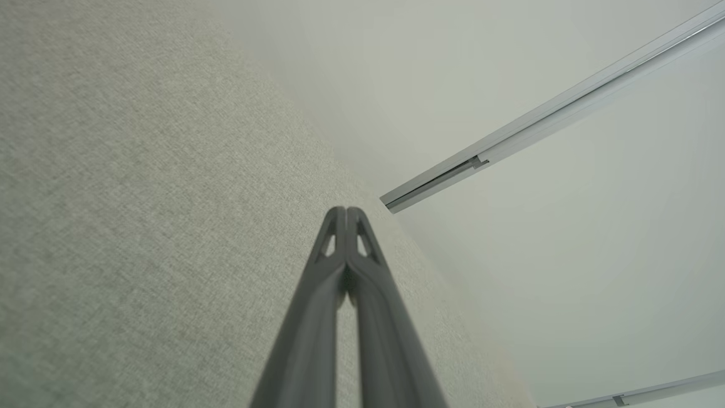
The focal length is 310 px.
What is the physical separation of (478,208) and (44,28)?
77.4cm

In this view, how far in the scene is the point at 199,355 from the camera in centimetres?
14.9

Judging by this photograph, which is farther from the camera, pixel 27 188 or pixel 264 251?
pixel 264 251

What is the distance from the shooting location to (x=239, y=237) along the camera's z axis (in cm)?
19.7

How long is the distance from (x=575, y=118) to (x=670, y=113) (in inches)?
7.14

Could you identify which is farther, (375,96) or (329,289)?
(375,96)

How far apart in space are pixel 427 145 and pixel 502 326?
2.106 feet

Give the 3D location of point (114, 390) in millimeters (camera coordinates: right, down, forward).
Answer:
(-100, 76, 118)

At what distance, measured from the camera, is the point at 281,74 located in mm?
646

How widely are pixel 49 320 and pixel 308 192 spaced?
20.1 centimetres

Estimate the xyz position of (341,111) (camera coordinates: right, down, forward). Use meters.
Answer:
(-0.045, -0.206, 0.672)

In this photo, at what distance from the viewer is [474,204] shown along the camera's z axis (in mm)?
759

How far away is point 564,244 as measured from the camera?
0.780 meters

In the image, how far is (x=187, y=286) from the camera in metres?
0.158

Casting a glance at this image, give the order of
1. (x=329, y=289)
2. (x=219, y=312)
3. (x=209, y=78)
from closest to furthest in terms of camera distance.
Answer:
1. (x=329, y=289)
2. (x=219, y=312)
3. (x=209, y=78)

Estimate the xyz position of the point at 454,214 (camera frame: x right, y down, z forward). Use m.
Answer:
(0.233, 0.026, 0.782)

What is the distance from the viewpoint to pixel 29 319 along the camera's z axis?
4.17 inches

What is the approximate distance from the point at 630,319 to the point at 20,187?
1.227 meters

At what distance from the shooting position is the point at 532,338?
96.5cm

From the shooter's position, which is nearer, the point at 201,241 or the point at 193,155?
the point at 201,241

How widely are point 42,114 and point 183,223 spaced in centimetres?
8.5

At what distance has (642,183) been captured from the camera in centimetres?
67.2

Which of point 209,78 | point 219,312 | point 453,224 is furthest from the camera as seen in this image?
point 453,224
